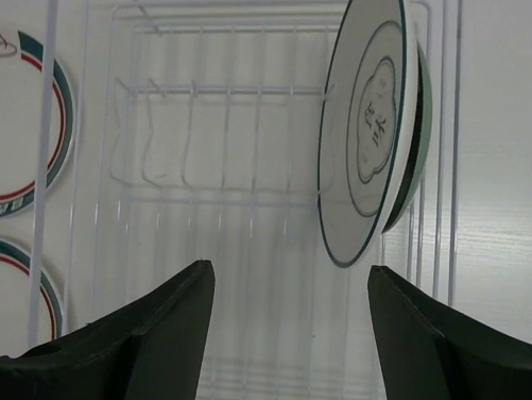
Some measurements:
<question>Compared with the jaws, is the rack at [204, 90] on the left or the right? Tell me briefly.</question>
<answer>The rack at [204, 90]? left.</answer>
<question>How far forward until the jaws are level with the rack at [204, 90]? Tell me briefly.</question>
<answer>About 0.289 m, forward only.</answer>
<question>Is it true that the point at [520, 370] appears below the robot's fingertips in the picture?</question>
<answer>Yes.</answer>
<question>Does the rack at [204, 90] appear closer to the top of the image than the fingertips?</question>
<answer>Yes.</answer>
